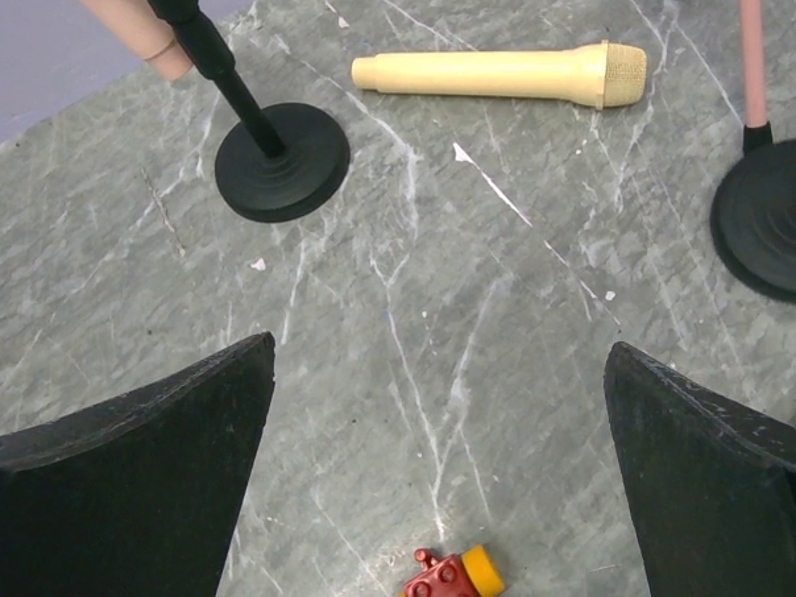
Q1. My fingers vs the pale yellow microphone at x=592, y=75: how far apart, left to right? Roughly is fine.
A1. right by 10 centimetres

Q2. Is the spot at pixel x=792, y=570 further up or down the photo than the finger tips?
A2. down

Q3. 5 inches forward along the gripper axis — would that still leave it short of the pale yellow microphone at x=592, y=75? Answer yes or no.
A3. yes

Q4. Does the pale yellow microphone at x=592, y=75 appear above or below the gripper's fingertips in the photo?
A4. above

